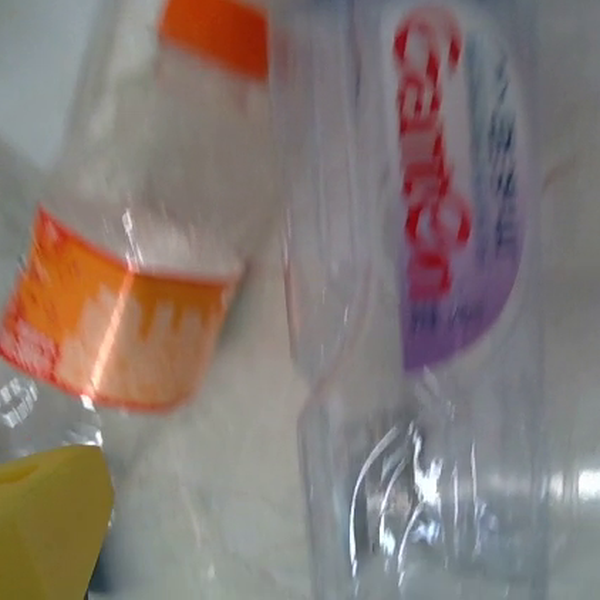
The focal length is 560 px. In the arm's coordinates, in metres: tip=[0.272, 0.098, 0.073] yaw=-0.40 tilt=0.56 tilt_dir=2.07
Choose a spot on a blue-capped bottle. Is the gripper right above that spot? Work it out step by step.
Blue-capped bottle: at (437, 435)
Going straight down, the gripper lands at: (480, 363)
Gap right in the image ≈ -0.012 m
Gap up in the image ≈ -0.023 m
Image right, in the arm's axes = (cos(yaw), sin(yaw)) = (cos(-0.40), sin(-0.40)) = (0.921, -0.389)
Image up, in the arm's axes = (-sin(yaw), cos(yaw)) = (0.389, 0.921)
Move = gap right × image right + gap up × image up = -0.012 × (0.921, -0.389) + (-0.023) × (0.389, 0.921) = (-0.020, -0.017) m
New position = tip + move = (0.272, 0.098) + (-0.020, -0.017) = (0.252, 0.081) m
Distance to move = √((-0.020)² + (-0.017)²) = 0.026 m
Lined up (within 0.02 m)? 0.026 ≥ 0.02, so no
